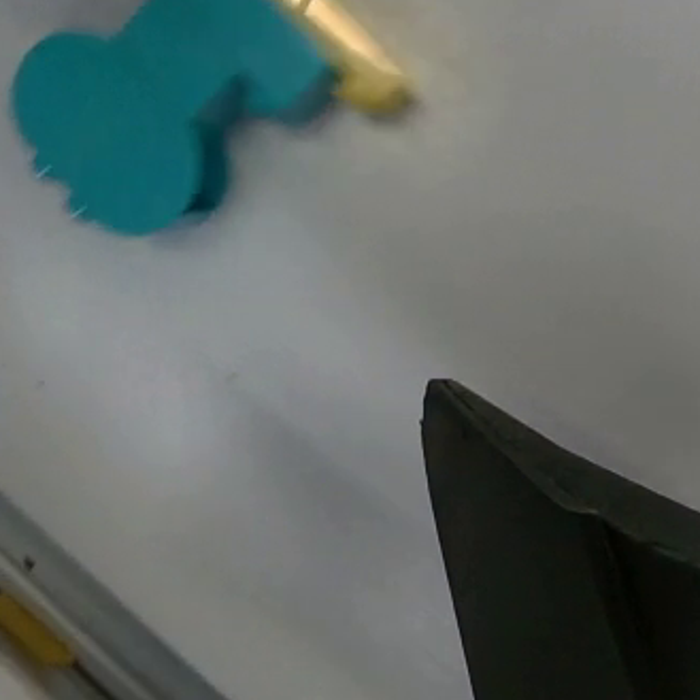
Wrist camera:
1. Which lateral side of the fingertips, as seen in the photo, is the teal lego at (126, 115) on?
Left
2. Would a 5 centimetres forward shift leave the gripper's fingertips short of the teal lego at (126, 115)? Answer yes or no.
Yes
